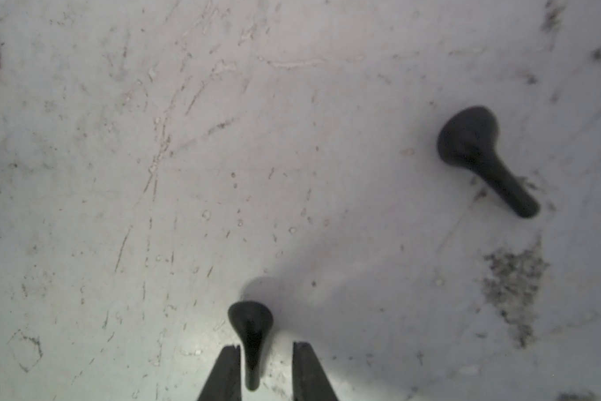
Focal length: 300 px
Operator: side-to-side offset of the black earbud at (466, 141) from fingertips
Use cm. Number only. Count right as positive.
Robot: 5.5
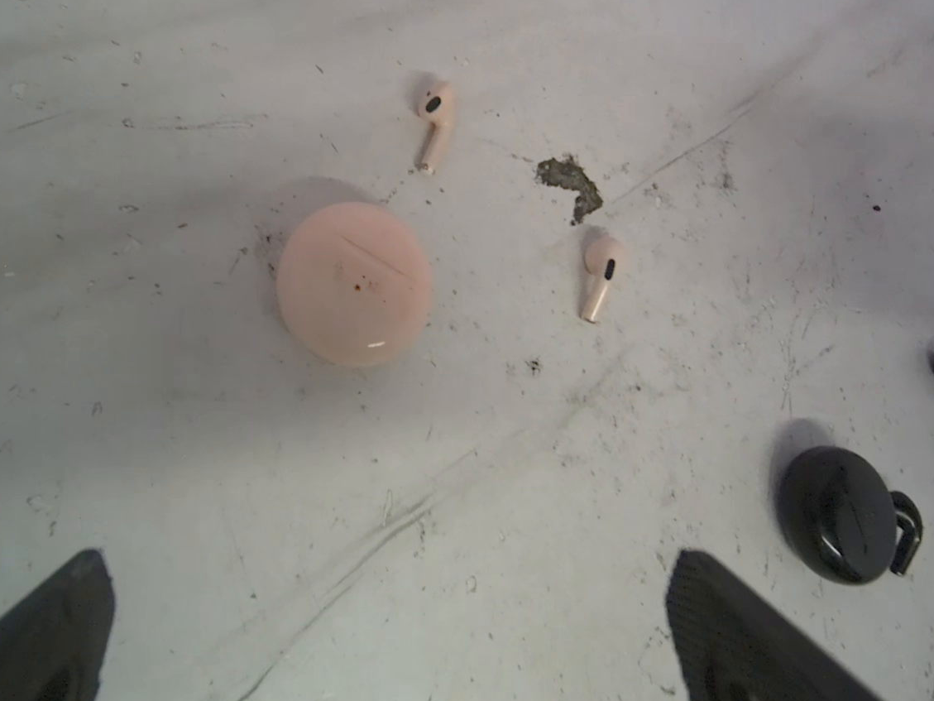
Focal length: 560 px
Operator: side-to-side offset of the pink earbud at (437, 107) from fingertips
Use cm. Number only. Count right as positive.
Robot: 1.4
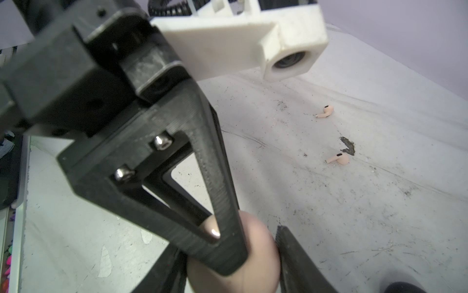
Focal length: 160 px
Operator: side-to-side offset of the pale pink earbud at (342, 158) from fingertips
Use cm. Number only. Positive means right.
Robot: 15.9
